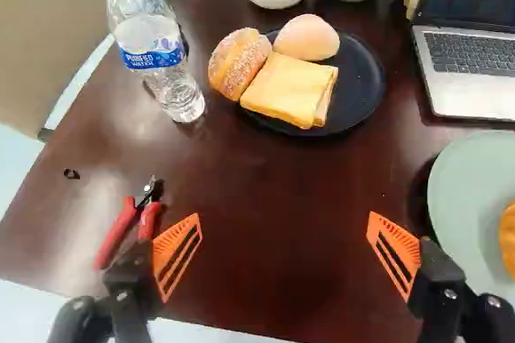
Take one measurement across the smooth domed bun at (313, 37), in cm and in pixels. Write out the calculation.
Actual size ≈ 10.4 cm
Opposite edges: (276, 37), (338, 37)
Size in pixels = 338 − 276 = 62 px
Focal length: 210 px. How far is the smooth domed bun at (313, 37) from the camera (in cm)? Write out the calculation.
Depth = focal length × actual size ÷ size in pixels = 210 × 10.4 ÷ 62 = 35.2 cm
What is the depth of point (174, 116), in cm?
31.3
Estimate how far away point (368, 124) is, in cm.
32.3
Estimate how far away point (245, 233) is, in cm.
26.0
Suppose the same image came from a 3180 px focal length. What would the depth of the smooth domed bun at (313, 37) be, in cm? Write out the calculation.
Depth = focal length × actual size ÷ size in pixels = 3180 × 10.4 ÷ 62 = 533.4 cm
